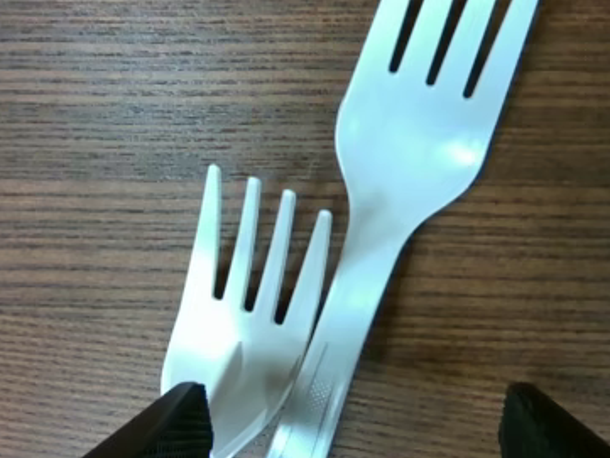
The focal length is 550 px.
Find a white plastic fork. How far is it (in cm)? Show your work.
Position in the image: (234, 354)
Edges: (177, 319), (304, 348)
Apparent size = sqrt((304 - 177)**2 + (348 - 319)**2) = 130 px
Physical size ~ 2.7 cm
Depth = focal length * physical size / apparent size = 550 * 2.7 / 130 = 11.4 cm
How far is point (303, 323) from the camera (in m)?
0.11
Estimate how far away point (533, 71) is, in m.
0.10
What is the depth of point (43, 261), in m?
0.12
